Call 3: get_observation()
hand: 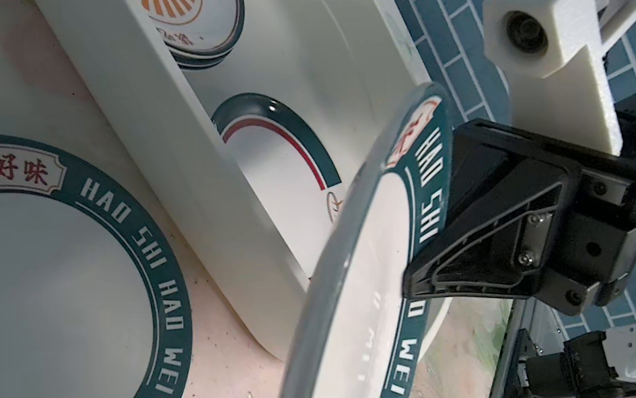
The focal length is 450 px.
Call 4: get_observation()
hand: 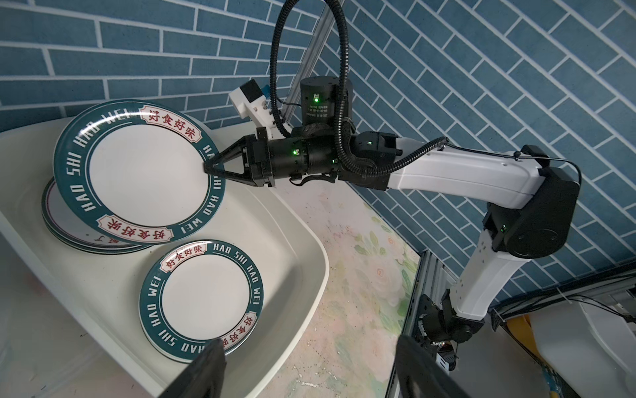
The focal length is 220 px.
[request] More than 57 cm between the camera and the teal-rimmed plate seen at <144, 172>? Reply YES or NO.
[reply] NO
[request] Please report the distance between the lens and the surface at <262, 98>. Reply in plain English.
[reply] About 33.8 cm from the camera.
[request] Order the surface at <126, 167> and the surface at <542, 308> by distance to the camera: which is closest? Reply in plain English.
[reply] the surface at <126, 167>
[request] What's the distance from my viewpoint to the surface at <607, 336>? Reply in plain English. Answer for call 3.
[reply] Around 62.6 cm.
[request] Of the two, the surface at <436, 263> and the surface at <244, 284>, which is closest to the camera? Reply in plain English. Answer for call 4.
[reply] That's the surface at <244, 284>.
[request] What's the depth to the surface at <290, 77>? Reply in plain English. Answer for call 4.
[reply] That's 76.6 cm.
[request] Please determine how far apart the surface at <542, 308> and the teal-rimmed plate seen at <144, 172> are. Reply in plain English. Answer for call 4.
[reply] It's about 106.6 cm.
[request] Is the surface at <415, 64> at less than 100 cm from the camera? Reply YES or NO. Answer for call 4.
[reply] YES
